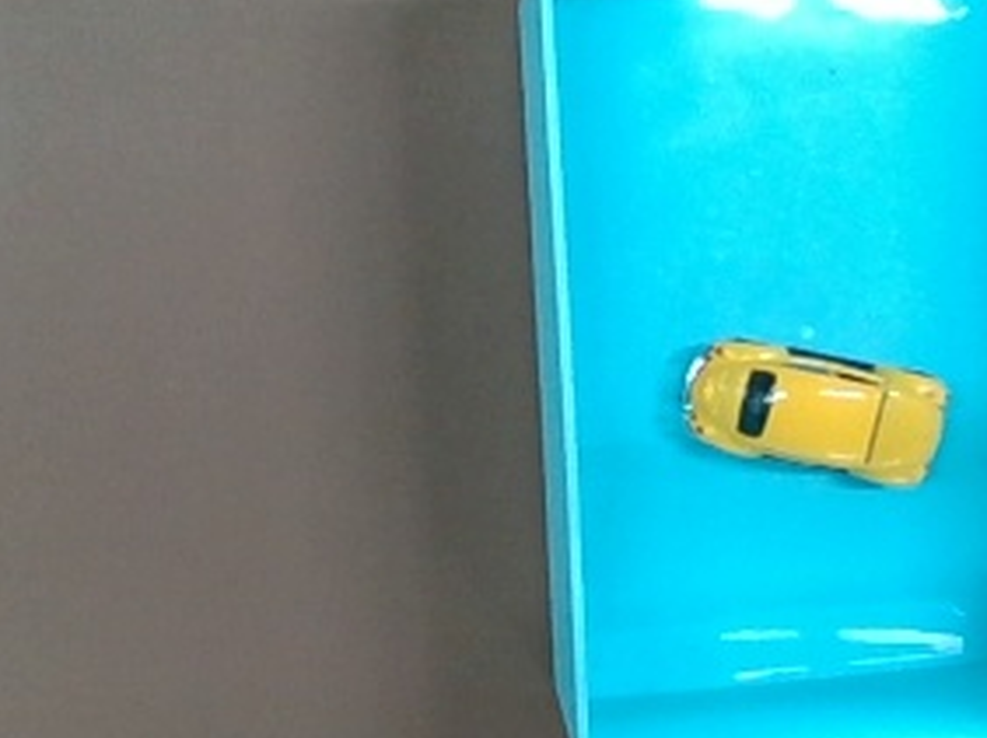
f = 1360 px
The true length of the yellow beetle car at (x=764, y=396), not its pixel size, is 4 inches.
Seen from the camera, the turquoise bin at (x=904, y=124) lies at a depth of 22 inches.
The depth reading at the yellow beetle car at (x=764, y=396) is 21 inches.
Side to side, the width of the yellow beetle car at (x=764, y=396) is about 2 inches.
